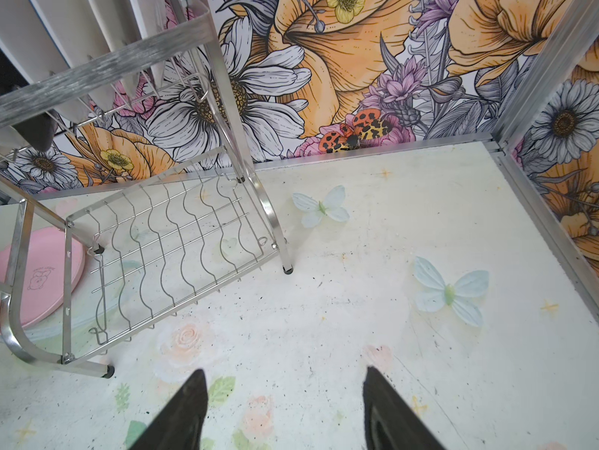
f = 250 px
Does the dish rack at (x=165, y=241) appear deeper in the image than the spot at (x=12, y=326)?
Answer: yes
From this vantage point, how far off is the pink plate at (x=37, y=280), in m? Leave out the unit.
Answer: 0.449
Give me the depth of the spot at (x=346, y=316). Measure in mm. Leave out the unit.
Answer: 372
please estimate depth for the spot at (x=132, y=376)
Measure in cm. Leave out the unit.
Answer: 34.7
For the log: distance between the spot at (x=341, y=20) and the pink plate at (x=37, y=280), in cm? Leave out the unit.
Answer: 68.7
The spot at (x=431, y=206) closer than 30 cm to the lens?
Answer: no
